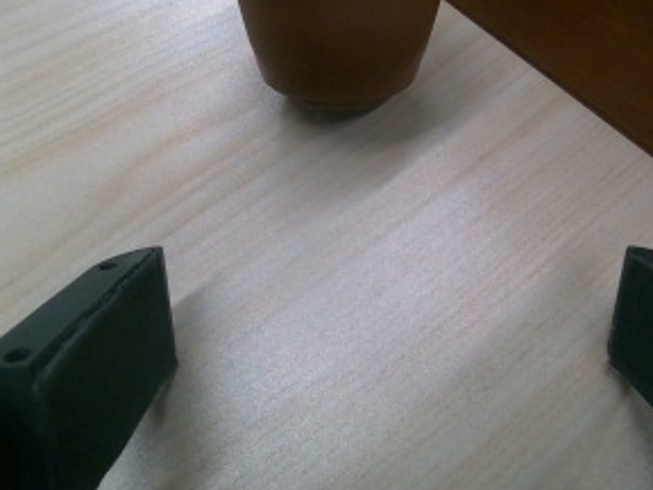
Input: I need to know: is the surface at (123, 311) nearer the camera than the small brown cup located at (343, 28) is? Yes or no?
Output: Yes.
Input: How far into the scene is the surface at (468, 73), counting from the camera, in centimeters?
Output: It's about 13.6 centimeters away.
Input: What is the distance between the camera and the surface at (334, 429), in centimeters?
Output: 9.5 centimeters or so.
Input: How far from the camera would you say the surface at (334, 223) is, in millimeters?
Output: Estimated at 115 millimeters.
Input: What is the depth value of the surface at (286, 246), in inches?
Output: The surface at (286, 246) sits about 4.5 inches away.
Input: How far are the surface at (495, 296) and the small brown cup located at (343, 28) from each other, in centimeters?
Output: Just about 6.4 centimeters.
